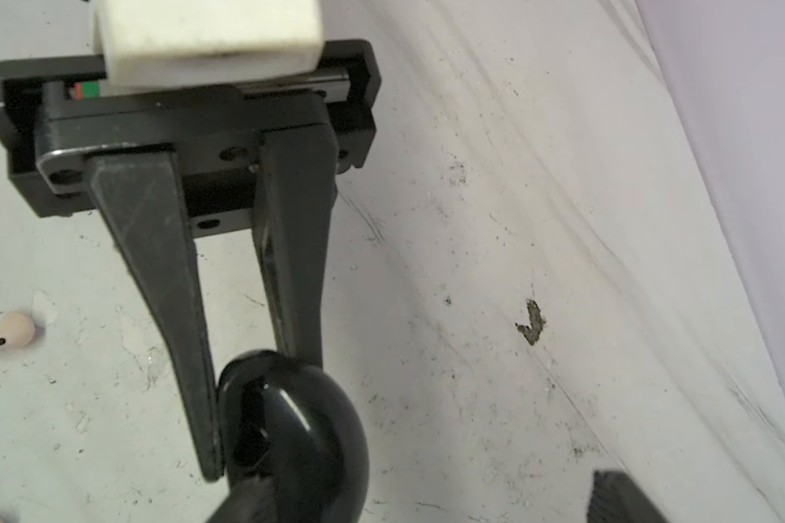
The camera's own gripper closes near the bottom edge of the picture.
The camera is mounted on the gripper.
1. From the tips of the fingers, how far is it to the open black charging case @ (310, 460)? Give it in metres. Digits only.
0.042
